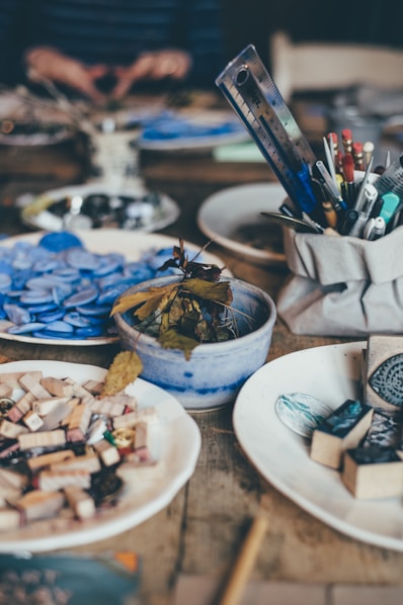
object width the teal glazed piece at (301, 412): 4.4 cm
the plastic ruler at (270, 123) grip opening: 4.3 cm
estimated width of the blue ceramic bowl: 11.6 cm
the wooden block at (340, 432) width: 3.2 cm
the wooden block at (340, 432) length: 6.0 cm
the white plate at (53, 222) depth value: 122.8 cm
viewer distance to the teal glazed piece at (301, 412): 83.6 cm
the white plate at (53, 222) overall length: 21.0 cm
